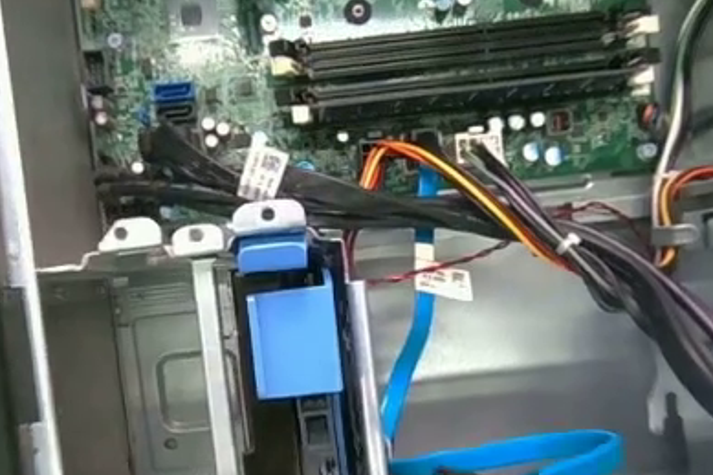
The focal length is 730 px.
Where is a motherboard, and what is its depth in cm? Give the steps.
Pixel: (318, 8)
Edge pixels: (79, 20), (653, 20)
Apparent size = 653 - 79 = 574 px
Actual size ≈ 23.9 cm
Distance = focal length * actual size / apparent size = 730 * 23.9 / 574 = 30.4 cm
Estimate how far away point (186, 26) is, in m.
0.312
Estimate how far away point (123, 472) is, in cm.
30.8
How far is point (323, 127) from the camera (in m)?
0.311
